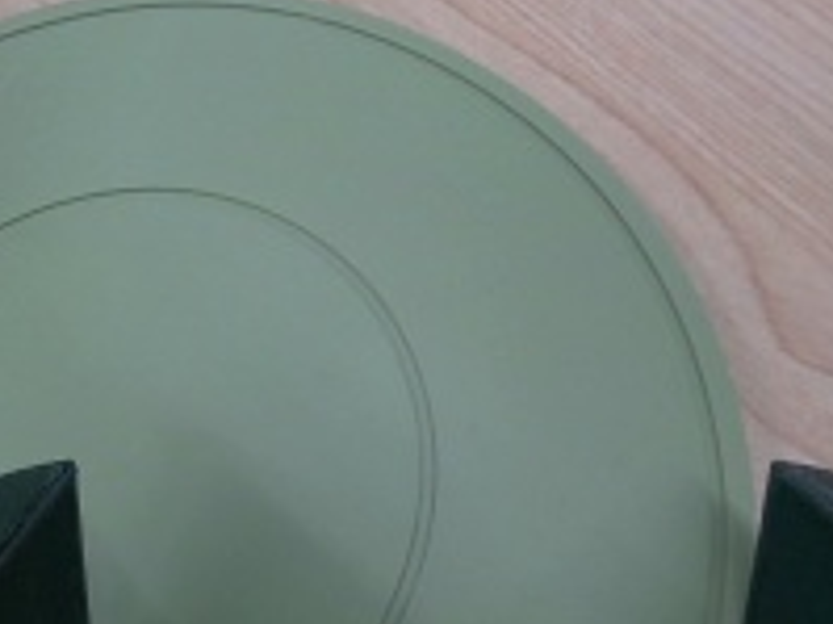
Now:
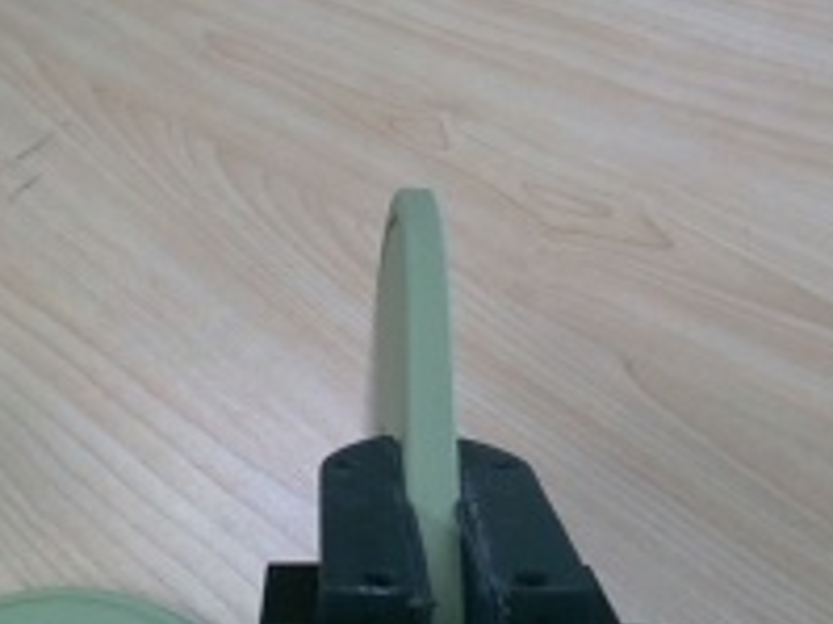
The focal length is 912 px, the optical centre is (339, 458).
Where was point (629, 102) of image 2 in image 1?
out of view
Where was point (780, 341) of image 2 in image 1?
out of view
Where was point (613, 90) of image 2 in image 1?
out of view
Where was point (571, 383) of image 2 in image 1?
out of view
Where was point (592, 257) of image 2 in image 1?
out of view
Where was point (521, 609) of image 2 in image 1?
on the gripper
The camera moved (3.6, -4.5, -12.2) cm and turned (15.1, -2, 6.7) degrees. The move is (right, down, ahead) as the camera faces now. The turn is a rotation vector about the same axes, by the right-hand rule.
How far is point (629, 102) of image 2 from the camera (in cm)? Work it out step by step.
Same point in image 1: out of view, so can't triangulate
Depth ~ 34.9 cm
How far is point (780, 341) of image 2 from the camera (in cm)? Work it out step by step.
Same point in image 1: out of view, so can't triangulate
Depth ~ 27.9 cm
